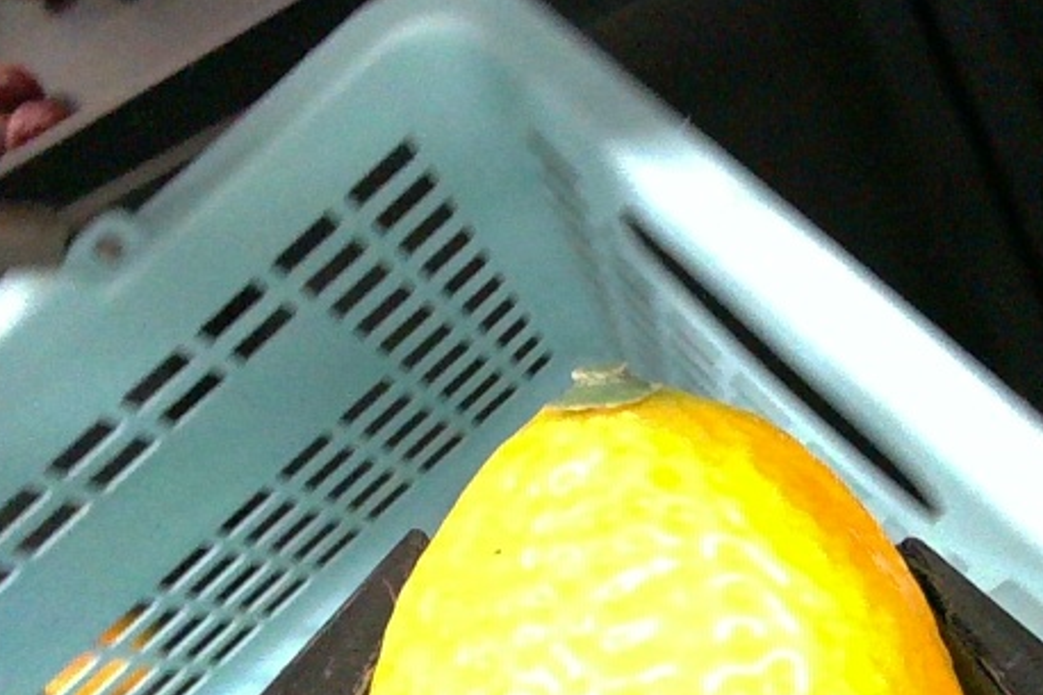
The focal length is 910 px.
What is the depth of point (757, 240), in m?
0.196
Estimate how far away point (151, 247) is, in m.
0.242
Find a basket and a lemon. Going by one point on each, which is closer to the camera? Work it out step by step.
Basket: pixel (773, 297), depth ≈ 19.1 cm
Lemon: pixel (670, 684), depth ≈ 6.3 cm
Depths: 6.3 < 19.1
Closer: lemon
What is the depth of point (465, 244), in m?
0.308
